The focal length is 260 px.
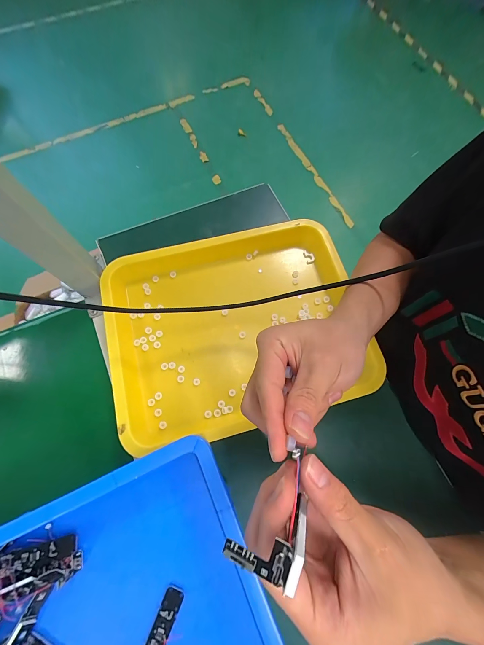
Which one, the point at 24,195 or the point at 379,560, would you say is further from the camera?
the point at 24,195

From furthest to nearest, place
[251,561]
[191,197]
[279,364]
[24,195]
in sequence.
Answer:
1. [191,197]
2. [24,195]
3. [279,364]
4. [251,561]

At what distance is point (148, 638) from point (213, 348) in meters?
0.299

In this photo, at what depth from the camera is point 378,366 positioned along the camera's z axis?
12.60 inches

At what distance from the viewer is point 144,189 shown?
158.4cm

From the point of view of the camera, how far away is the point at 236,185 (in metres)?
1.603

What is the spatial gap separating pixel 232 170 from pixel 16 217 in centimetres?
151.6

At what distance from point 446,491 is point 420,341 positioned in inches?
7.40

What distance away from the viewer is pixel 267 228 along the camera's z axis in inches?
15.06

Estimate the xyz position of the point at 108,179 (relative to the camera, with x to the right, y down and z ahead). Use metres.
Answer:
(-0.809, -0.868, 1.589)

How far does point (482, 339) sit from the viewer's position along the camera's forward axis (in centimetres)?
21.3

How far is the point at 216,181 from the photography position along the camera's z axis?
1439mm

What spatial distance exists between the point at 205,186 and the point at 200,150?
209 millimetres

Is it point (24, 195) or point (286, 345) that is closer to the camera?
point (286, 345)

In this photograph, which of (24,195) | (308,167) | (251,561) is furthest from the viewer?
(308,167)

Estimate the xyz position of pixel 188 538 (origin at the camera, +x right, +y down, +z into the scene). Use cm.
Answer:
(-6.0, 24.2, 29.3)

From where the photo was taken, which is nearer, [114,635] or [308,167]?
[114,635]

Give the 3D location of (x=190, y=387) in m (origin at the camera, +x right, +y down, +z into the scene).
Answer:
(-0.067, 0.084, 0.340)

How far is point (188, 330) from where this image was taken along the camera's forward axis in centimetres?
36.0

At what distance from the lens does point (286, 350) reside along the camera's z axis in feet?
0.608

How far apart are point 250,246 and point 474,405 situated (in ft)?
1.026

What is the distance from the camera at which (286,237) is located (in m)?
0.387

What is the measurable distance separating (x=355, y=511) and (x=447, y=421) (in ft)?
0.677
